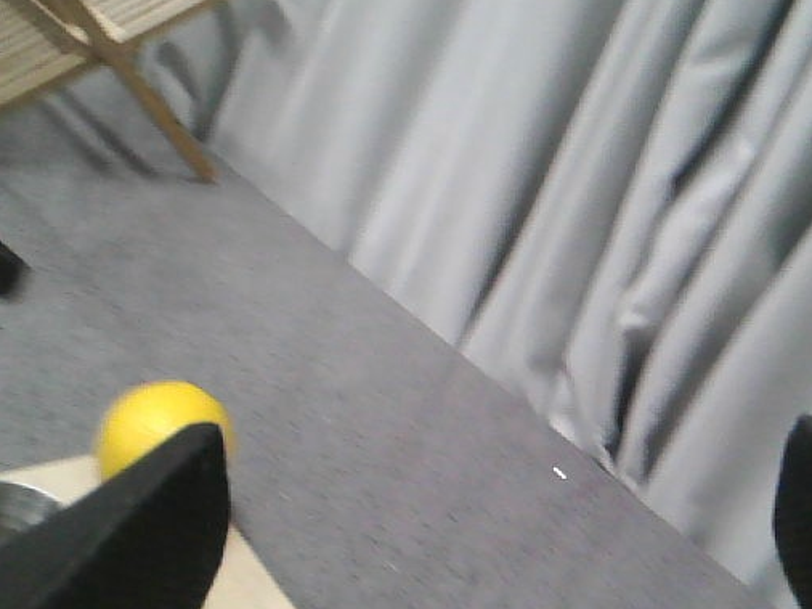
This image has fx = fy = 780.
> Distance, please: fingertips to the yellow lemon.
347 millimeters.
